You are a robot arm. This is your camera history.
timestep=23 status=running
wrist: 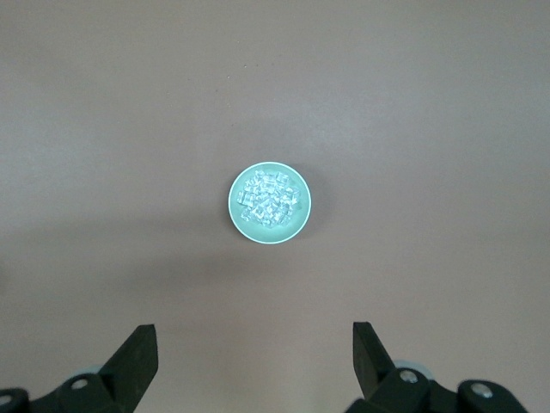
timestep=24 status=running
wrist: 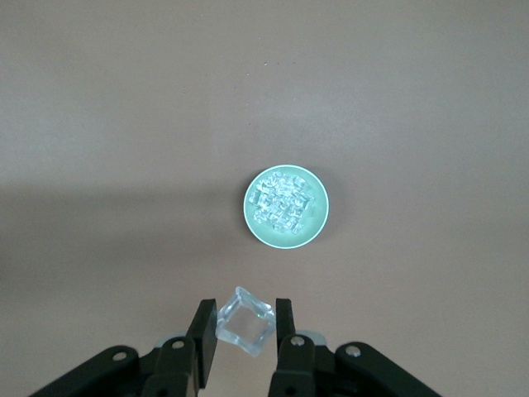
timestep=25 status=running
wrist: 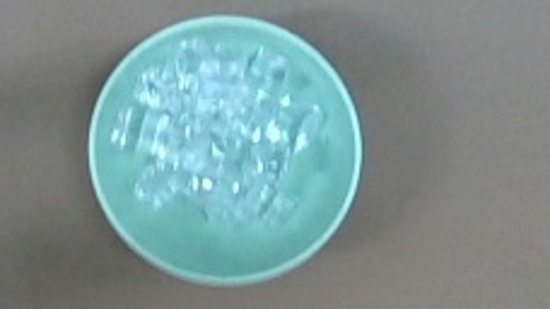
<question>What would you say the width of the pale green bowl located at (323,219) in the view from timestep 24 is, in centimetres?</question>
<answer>13.6 centimeters</answer>
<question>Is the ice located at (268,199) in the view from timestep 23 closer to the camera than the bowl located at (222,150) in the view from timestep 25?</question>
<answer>No</answer>
